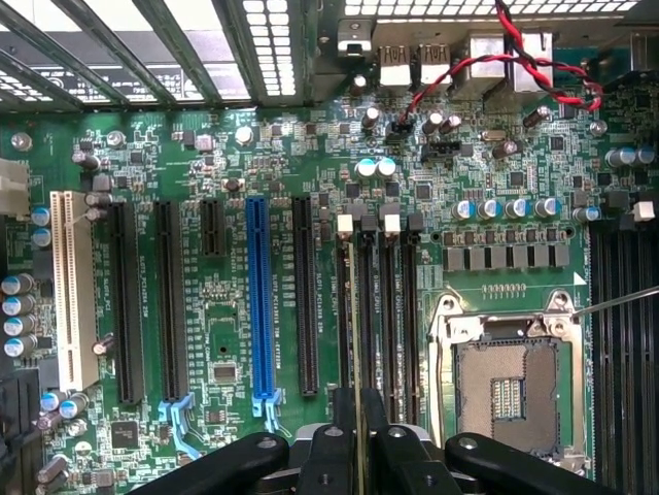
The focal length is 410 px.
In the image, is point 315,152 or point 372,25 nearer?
point 372,25

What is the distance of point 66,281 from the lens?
17.2 cm

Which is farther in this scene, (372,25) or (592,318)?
(592,318)

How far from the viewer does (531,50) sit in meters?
0.163

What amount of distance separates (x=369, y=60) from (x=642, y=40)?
4.55 inches

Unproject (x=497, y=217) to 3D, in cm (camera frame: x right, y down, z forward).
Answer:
(8.1, -1.7, 19.4)

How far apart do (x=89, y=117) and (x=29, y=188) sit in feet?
0.138

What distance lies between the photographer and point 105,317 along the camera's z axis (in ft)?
0.612

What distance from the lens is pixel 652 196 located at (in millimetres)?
196

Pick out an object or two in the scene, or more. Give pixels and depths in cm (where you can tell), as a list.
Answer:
- ram (357, 408)
- open CPU socket (510, 383): 19.5 cm

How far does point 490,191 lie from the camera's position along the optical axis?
0.194 meters

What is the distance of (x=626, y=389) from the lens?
0.196m

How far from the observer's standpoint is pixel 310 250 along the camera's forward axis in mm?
188

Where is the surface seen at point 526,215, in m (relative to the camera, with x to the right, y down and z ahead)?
(0.096, -0.018, 0.195)

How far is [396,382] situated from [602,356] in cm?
10.3

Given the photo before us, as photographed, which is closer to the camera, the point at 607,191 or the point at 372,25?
the point at 372,25

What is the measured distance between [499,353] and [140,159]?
192 mm

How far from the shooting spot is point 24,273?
0.182 m
